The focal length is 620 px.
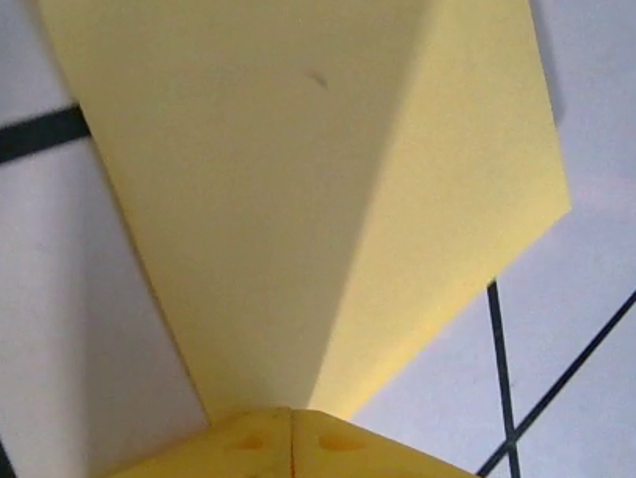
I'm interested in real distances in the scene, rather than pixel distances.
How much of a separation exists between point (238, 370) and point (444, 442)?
6.0cm

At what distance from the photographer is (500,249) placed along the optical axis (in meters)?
0.137

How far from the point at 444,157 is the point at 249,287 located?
0.050m

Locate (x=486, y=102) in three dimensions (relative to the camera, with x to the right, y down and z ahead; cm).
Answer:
(3.4, -2.8, 12.6)

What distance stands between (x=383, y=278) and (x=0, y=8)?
72mm

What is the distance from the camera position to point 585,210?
167 mm

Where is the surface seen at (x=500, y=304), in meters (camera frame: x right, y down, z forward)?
(0.040, 0.014, 0.141)

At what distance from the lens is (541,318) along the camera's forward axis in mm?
156

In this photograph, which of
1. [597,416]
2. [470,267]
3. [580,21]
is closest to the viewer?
[470,267]

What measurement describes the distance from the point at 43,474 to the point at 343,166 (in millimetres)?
60

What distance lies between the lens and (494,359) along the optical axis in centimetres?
14.2

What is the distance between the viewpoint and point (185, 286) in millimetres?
81

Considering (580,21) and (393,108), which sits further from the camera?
(580,21)

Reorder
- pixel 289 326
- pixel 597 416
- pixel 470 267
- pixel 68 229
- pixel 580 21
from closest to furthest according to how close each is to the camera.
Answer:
pixel 68 229 → pixel 289 326 → pixel 470 267 → pixel 580 21 → pixel 597 416

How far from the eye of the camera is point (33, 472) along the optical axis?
7.0cm

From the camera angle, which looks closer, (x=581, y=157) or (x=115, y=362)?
(x=115, y=362)

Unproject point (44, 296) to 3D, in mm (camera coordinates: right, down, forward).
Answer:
(-31, 7, 68)

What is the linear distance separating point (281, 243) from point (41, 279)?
3.5cm

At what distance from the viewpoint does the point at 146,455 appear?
0.265ft

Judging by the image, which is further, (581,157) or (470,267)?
(581,157)

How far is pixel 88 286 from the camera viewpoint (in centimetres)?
7.2

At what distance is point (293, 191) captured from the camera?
0.303ft
